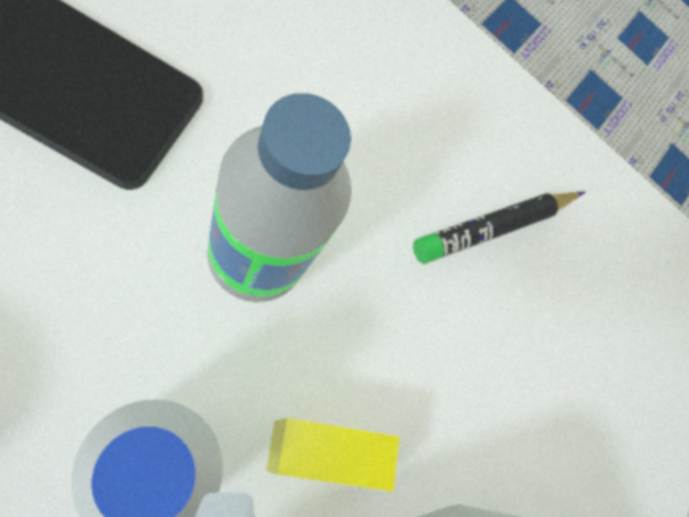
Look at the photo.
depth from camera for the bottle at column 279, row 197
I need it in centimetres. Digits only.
21.6
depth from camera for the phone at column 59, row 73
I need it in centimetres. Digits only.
32.2
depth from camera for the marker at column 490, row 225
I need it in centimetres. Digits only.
35.5
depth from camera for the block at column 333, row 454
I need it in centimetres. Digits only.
27.2
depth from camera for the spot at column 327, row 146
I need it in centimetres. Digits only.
20.3
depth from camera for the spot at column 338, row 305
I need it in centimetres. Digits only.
33.4
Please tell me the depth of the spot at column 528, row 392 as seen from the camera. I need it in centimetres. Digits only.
34.8
